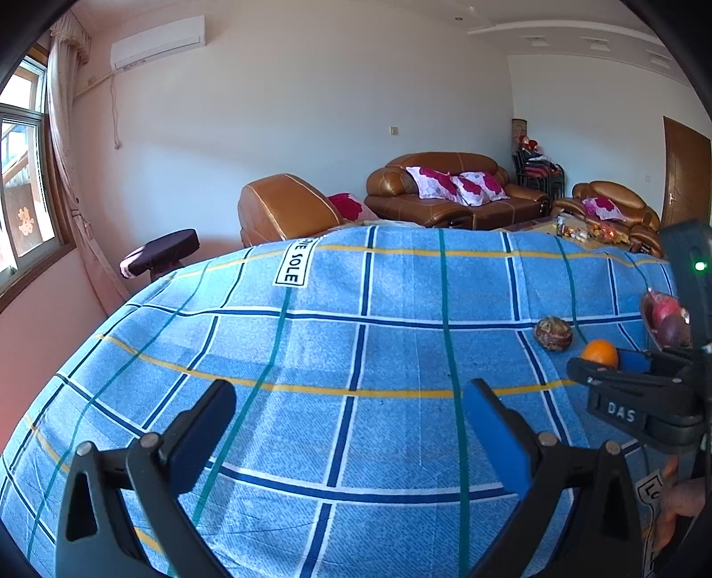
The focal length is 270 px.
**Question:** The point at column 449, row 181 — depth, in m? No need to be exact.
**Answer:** 2.14

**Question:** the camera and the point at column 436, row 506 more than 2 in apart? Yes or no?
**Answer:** yes

